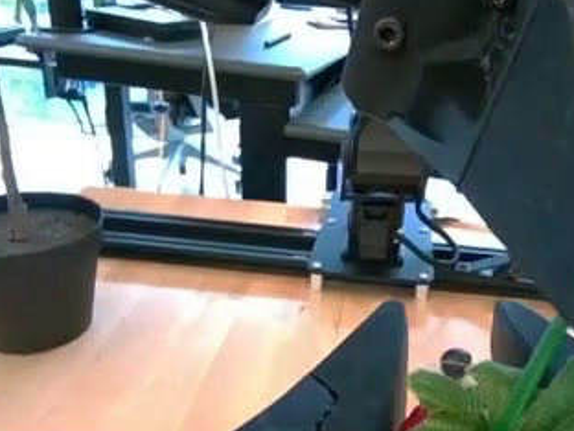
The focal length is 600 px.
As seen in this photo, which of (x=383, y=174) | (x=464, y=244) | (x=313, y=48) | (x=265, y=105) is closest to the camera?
(x=383, y=174)

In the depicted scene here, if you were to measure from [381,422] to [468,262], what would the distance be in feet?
1.903

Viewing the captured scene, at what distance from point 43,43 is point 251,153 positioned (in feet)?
1.173

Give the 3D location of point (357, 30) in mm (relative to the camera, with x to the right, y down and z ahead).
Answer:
(12, -30, 98)

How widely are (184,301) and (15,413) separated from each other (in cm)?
17.4

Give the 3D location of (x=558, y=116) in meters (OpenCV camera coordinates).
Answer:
(0.027, -0.010, 0.057)

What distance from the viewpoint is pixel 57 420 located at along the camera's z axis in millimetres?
448

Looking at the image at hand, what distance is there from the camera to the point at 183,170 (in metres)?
2.836

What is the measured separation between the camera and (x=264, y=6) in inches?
5.05

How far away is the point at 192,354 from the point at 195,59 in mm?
524

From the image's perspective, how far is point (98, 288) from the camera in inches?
24.03

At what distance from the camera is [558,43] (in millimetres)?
58

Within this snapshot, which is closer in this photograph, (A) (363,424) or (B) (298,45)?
(A) (363,424)

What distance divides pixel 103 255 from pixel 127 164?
65.92 inches

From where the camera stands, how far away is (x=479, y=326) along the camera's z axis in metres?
0.545

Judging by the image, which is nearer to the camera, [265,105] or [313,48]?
[265,105]

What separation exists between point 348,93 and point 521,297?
54.6cm

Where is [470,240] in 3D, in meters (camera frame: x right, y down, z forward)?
(0.214, 0.029, 0.671)

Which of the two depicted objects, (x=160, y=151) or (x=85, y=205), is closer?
(x=85, y=205)

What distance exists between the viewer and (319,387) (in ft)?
0.233

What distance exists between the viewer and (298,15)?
129.6 cm

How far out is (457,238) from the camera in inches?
26.74

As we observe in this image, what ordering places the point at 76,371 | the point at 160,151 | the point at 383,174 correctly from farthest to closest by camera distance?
the point at 160,151 > the point at 383,174 > the point at 76,371
